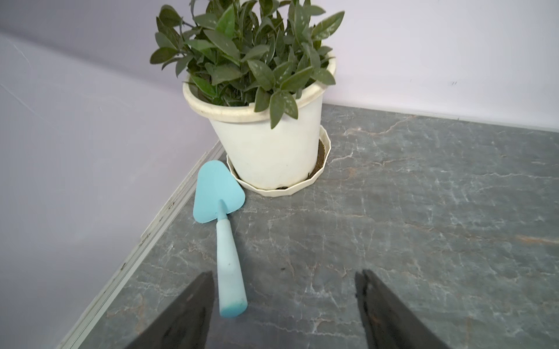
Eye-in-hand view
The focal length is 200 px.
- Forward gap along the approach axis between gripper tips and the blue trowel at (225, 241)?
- approximately 10.9 cm
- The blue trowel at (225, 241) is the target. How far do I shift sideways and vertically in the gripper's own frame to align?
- 6.6 cm to the left, 8.5 cm down
